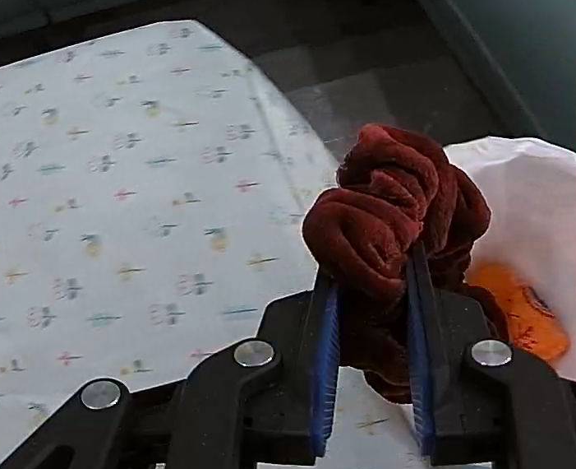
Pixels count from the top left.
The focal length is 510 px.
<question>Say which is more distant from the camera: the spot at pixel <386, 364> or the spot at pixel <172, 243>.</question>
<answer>Probably the spot at pixel <172, 243>.</answer>
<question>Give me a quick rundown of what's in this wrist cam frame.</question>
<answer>A black gripper with blue finger pads is holding a bunched-up dark red cloth. Below it is a white surface with a small colorful repeating pattern. On the right there's a white bag-like item with something orange showing, and the background is dark.</answer>
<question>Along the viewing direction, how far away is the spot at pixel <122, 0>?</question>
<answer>It's about 81.6 centimetres away.</answer>
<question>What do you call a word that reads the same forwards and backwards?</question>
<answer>It's called a palindrome.</answer>
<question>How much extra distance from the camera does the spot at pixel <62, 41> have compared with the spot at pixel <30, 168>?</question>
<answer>Around 52.4 centimetres, I think.</answer>
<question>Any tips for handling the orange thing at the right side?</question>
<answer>Move the white material aside first, then grip gently.</answer>
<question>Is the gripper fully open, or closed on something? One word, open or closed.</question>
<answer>Closed</answer>
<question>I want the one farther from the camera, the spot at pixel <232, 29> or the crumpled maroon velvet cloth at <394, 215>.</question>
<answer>Farther: the spot at pixel <232, 29></answer>
